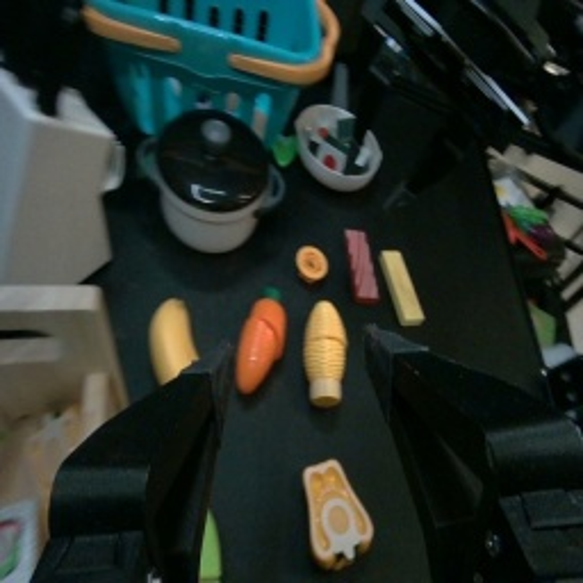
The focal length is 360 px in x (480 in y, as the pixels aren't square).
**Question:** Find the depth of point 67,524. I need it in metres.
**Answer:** 0.068 m

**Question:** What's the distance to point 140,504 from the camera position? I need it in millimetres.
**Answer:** 68 mm

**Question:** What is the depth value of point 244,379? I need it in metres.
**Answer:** 0.284 m

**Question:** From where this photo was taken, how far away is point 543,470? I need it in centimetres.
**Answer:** 7.1 cm

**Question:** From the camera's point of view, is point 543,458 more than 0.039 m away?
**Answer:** yes

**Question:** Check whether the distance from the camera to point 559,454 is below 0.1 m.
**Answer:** yes

